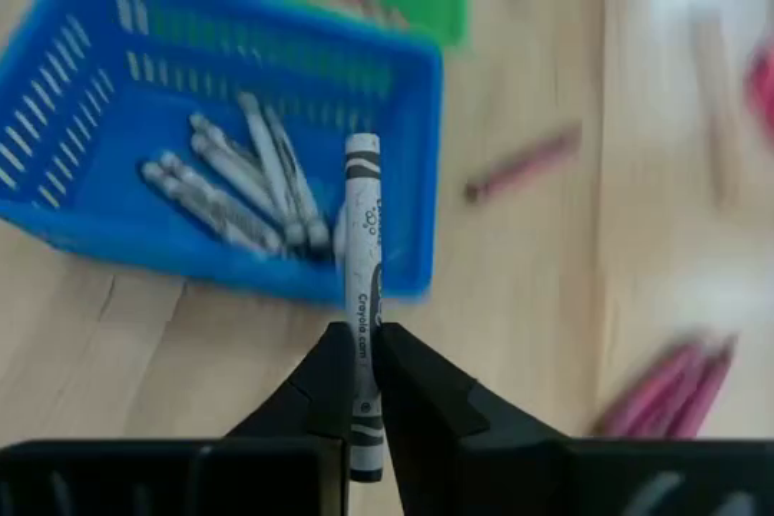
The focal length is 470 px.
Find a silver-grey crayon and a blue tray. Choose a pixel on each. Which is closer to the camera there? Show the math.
Silver-grey crayon: at (363, 144), depth: about 11.3 cm
Blue tray: at (115, 65), depth: about 20.5 cm
Compare the depths: 11.3 < 20.5
Closer: silver-grey crayon
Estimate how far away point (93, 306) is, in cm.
17.9
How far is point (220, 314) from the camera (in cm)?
18.7
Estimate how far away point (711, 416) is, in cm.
20.9
